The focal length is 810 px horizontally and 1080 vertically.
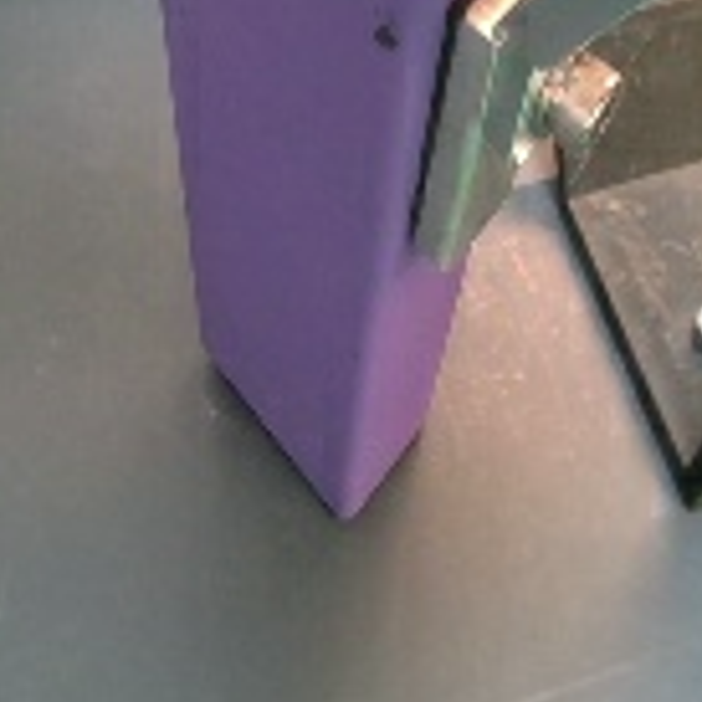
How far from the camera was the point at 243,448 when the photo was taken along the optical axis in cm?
22.5

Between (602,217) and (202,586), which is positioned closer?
(202,586)

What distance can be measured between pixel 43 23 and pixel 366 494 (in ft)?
0.617

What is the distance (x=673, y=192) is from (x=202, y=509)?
0.161 m

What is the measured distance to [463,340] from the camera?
241mm

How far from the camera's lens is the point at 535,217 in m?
0.260

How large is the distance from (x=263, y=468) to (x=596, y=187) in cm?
12.3

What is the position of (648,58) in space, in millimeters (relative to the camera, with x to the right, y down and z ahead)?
(91, -68, 250)

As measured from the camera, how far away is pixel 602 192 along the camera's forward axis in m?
0.256

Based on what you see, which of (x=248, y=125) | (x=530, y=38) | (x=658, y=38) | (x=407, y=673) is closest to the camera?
(x=530, y=38)

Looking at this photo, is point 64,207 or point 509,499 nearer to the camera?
point 509,499

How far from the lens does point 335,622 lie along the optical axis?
20.7 centimetres

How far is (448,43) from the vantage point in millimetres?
115

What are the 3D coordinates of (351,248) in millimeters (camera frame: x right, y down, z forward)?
(0, -14, 148)

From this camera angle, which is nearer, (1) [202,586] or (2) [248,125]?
(2) [248,125]

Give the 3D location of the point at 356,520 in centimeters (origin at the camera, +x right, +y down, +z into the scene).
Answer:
(0.1, 3.3, 21.8)

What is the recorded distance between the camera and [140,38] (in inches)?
11.36

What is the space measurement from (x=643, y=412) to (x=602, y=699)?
0.062 metres

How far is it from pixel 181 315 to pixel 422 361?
3.18 inches

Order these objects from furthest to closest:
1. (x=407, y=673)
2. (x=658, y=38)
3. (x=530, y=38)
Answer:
(x=658, y=38)
(x=407, y=673)
(x=530, y=38)

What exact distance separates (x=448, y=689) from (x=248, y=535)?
0.057 m

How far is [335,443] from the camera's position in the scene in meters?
0.198

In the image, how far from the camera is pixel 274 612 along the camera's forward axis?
8.16 inches
